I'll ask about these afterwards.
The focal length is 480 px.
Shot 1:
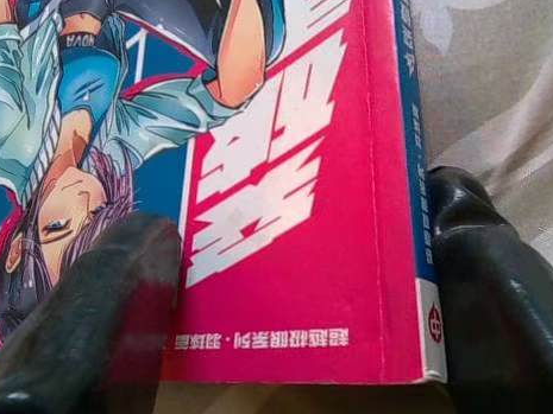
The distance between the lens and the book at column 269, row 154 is 105mm.
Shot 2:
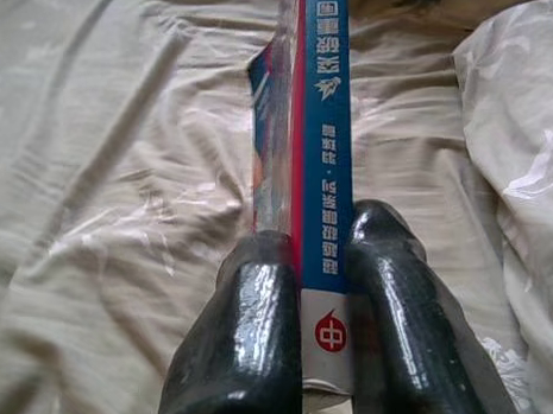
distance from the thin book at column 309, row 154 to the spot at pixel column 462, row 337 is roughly 49mm
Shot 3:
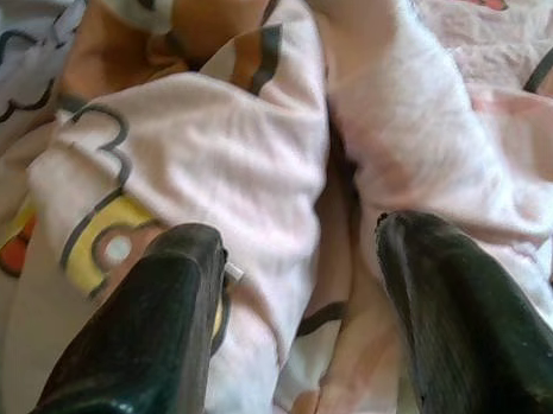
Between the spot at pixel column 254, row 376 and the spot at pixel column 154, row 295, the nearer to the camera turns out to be the spot at pixel column 154, row 295.
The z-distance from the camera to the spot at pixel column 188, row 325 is 65mm.
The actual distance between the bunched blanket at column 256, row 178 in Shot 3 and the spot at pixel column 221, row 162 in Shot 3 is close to 17mm.
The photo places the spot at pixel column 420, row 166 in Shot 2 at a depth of 482mm.
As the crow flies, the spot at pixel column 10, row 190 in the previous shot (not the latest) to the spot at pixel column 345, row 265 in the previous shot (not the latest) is 489mm.
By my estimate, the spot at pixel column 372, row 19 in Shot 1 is 102mm from the camera.
